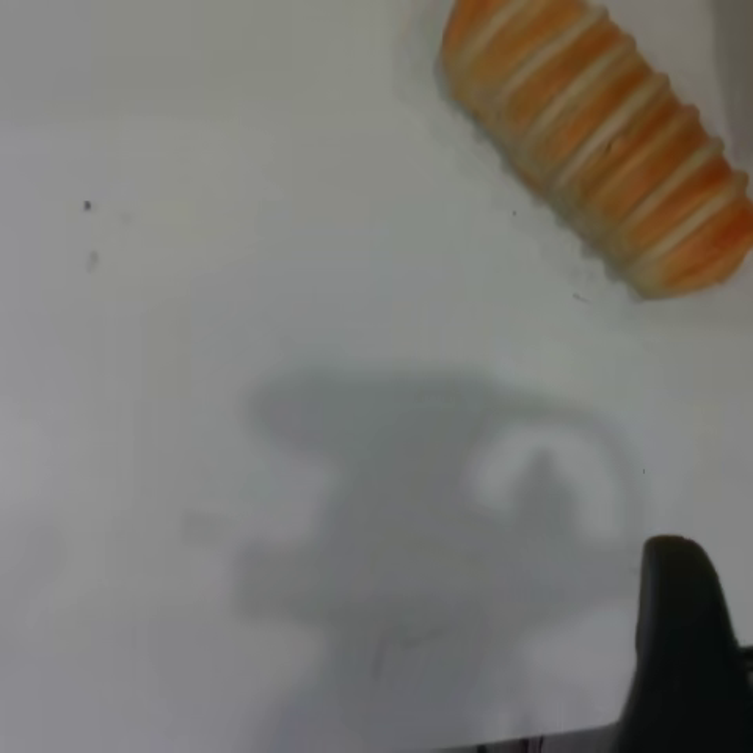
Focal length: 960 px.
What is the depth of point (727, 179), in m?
0.357
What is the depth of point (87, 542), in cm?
37.1
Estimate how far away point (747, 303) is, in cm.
39.6
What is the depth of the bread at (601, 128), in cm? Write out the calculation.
Actual span ~ 6.5 cm
Endpoints: (533, 191), (661, 74)
Span in pixels = sqrt((661 - 533)**2 + (191 - 74)**2) = 173 px
Distance from the camera = focal length * actual span / span in pixels = 960 * 6.5 / 173 = 36.1 cm
